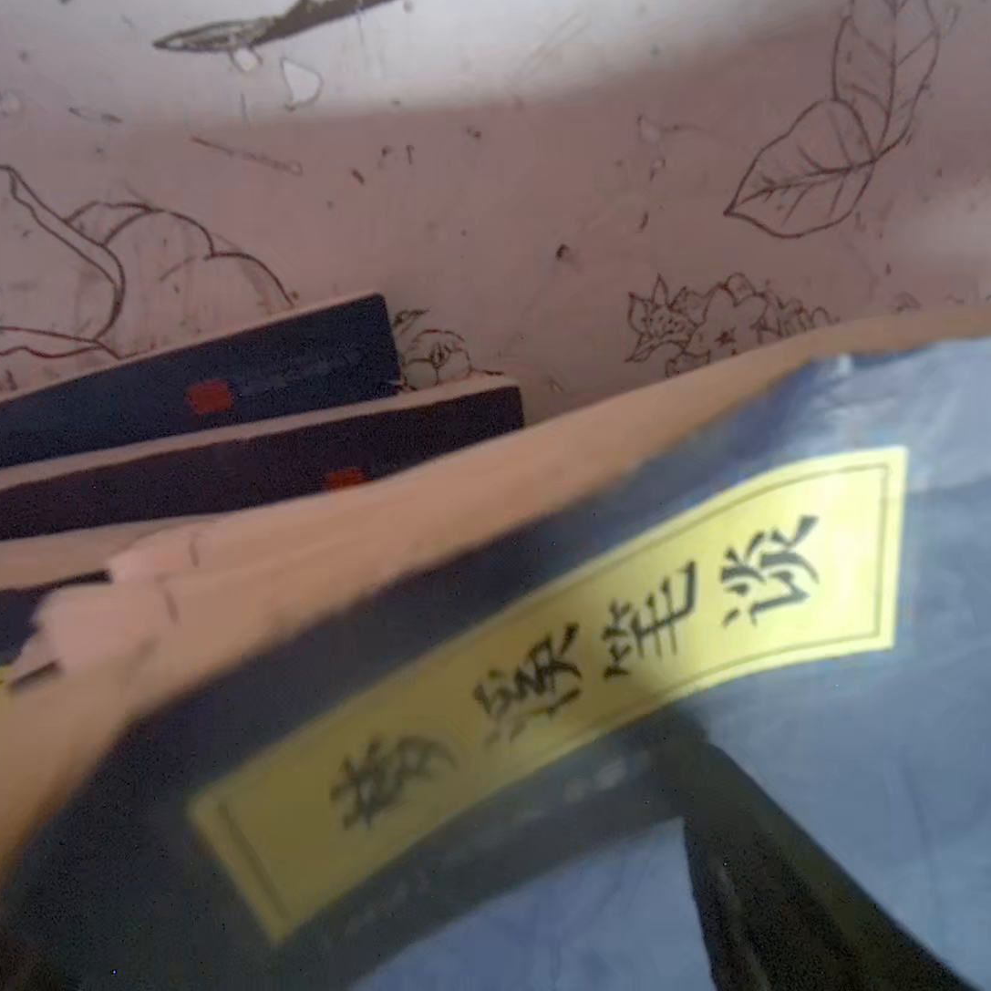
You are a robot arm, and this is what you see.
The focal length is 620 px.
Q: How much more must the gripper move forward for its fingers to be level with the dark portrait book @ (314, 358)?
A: 0.043 m
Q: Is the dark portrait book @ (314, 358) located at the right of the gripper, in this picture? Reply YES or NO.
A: NO
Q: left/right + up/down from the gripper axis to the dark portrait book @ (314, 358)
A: 0.022 m left, then 0.049 m up
